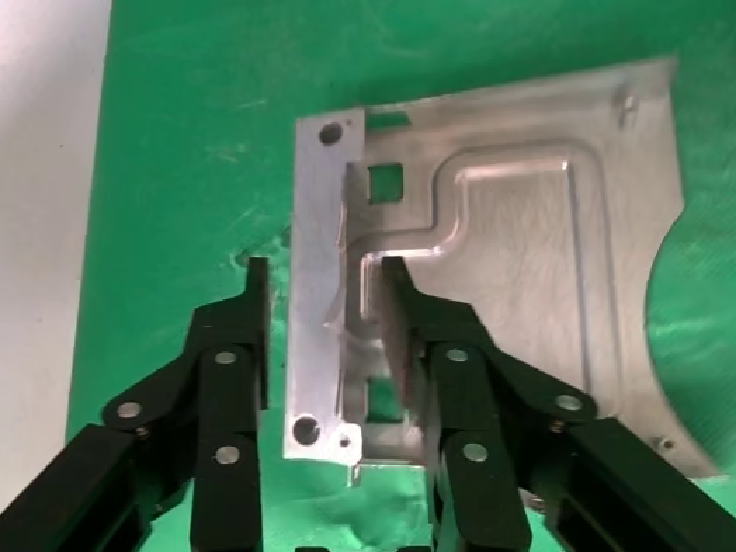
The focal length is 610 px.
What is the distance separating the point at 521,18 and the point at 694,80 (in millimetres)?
62

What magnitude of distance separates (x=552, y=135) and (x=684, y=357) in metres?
0.081

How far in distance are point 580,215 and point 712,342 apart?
53 millimetres

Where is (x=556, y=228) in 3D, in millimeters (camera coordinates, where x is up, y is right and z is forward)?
(16, 61, 211)

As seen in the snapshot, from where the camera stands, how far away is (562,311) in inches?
8.11

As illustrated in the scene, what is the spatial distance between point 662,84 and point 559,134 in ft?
0.111

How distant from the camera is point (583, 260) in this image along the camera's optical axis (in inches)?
8.14

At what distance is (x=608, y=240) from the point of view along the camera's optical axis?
0.207 m

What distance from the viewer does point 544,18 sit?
229 mm

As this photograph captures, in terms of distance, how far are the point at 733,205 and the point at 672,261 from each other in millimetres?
25

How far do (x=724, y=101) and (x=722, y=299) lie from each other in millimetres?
63

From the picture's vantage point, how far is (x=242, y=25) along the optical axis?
0.276m

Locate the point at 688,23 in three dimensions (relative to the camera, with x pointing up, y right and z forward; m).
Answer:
(0.083, 0.104, 0.214)

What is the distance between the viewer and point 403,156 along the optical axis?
22.9 centimetres

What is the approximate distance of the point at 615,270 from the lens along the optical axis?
0.205 metres

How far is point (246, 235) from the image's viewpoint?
10.12 inches

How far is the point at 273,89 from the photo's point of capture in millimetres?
264

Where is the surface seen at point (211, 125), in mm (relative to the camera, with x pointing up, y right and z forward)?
(69, -72, 273)
